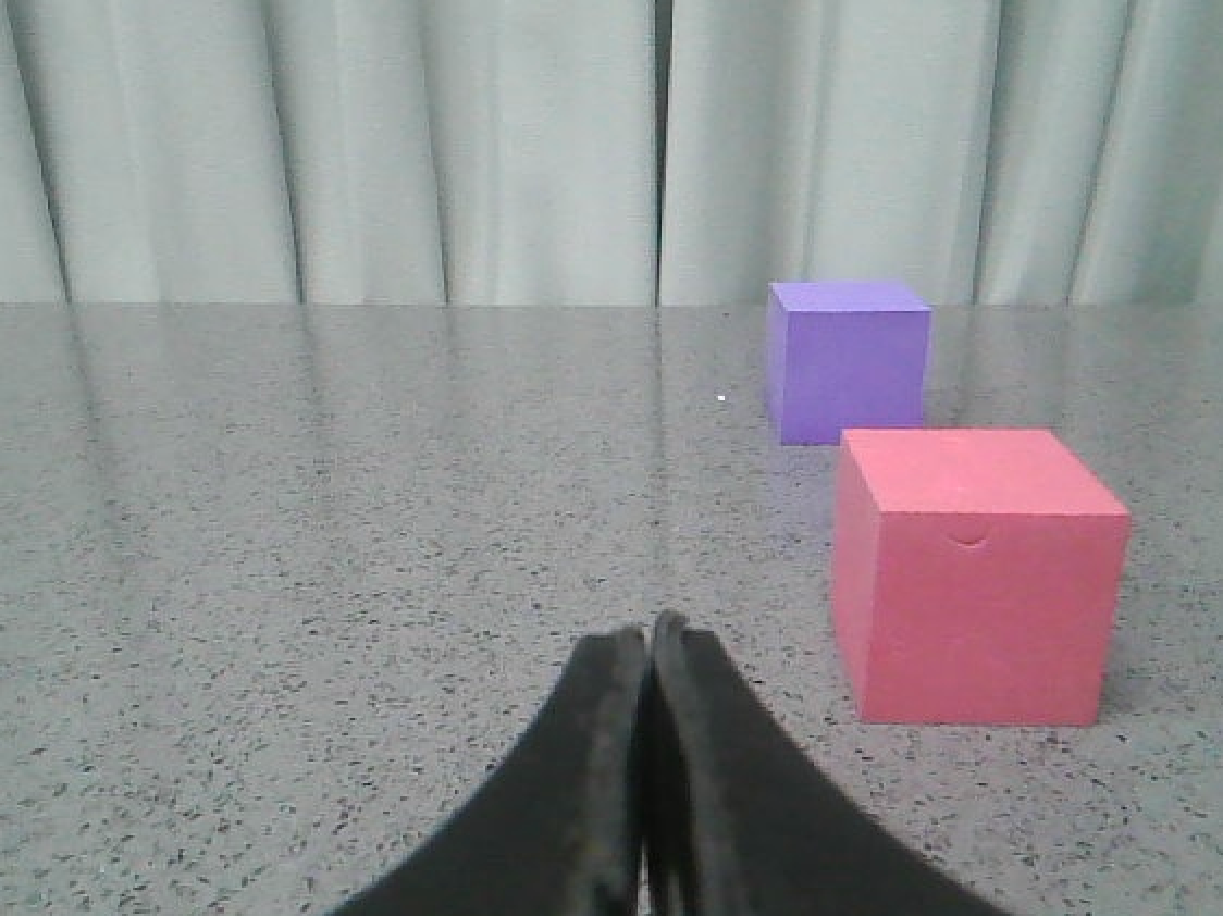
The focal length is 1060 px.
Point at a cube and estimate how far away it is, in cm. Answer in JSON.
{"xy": [980, 542], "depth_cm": 25.7}
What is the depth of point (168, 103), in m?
0.675
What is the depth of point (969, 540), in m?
0.256
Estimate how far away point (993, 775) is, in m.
0.256
